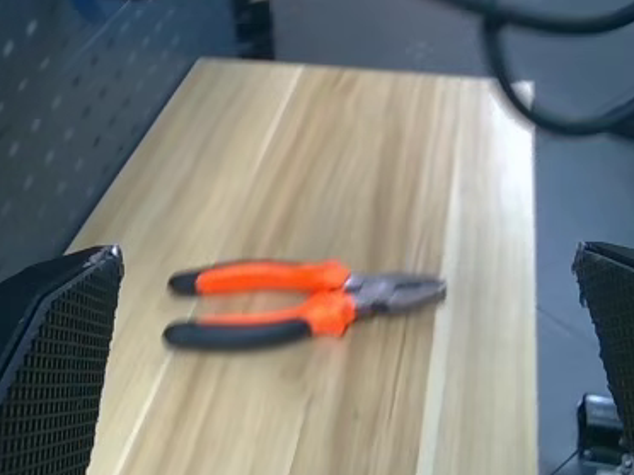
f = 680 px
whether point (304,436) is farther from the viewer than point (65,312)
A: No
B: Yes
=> B: Yes
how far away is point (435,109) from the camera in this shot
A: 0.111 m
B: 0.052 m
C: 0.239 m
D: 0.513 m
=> D: 0.513 m
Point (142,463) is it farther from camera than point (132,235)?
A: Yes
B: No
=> B: No
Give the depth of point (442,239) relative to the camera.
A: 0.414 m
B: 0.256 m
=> A: 0.414 m
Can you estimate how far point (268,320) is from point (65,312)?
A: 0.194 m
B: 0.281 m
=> B: 0.281 m
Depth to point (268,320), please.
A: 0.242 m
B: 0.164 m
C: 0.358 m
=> C: 0.358 m
